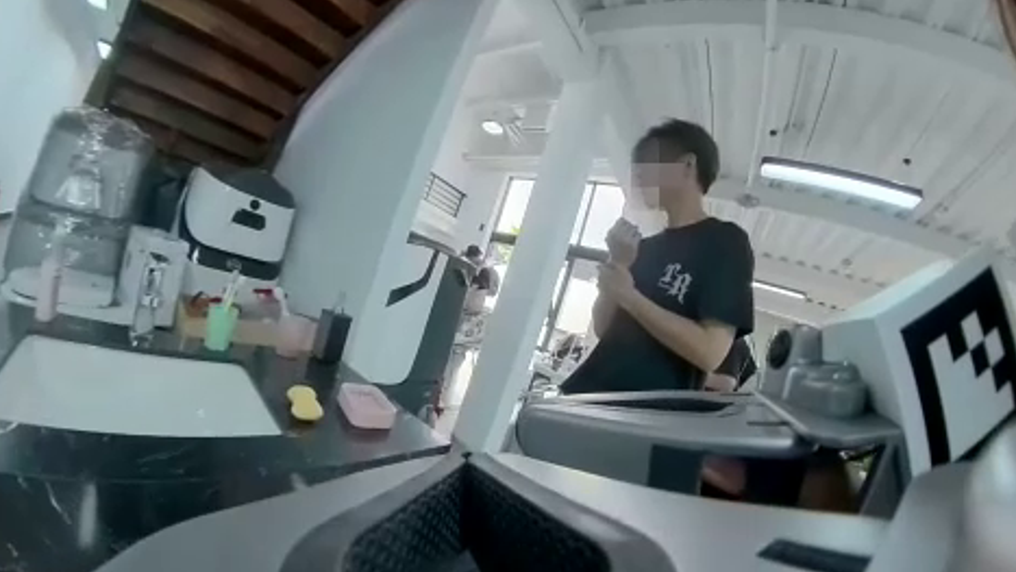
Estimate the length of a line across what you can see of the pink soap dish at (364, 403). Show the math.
True span ≈ 10.9 cm
Edges: (339, 403), (395, 409)
Span in pixels = √((395 - 339)² + (409 - 403)²) = 56 px
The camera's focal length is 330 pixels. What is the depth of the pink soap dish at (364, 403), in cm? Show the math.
Depth = focal length · true span / span in pixels = 330 · 10.9 / 56 = 64.2 cm
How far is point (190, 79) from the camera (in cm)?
155.8
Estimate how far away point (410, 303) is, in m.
1.70
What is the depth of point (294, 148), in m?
2.15
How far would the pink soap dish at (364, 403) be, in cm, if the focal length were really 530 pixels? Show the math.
Depth = focal length · true span / span in pixels = 530 · 10.9 / 56 = 103.2 cm
